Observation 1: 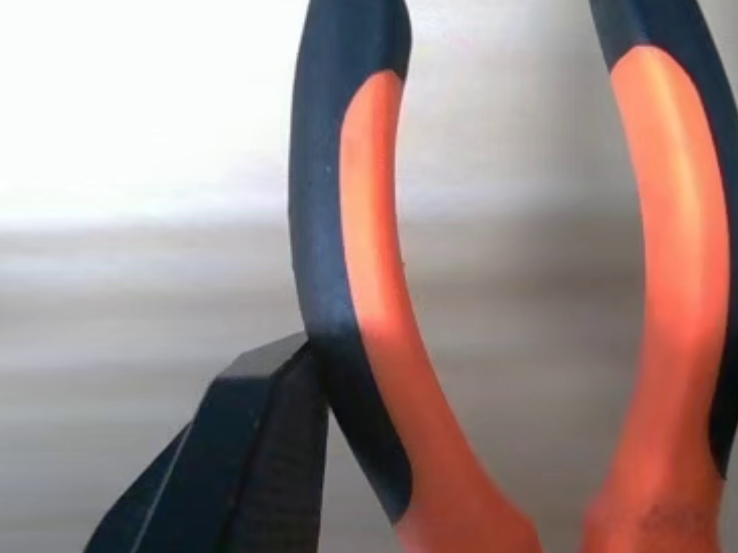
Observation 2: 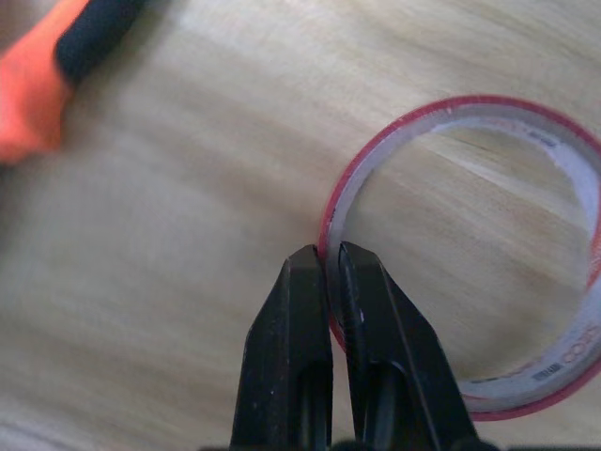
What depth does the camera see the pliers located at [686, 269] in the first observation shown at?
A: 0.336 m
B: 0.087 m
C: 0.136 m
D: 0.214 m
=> B
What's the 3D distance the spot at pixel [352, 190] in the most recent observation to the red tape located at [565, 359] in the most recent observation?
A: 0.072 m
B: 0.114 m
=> A
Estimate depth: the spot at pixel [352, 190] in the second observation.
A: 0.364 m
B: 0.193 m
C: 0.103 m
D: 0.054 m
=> C
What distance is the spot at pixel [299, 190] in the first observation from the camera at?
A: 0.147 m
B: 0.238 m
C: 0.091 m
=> C
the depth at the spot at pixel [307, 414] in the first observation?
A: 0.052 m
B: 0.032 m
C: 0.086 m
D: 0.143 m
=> C
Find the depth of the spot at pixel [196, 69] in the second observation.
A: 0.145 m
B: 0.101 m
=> B
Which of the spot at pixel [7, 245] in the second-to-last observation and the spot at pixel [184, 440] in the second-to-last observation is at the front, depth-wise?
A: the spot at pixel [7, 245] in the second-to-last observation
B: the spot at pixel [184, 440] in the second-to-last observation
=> B
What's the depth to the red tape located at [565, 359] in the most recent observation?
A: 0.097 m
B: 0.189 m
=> A
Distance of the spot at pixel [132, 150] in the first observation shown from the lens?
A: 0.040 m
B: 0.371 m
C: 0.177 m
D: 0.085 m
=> C
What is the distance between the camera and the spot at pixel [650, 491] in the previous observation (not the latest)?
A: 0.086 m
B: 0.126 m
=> A
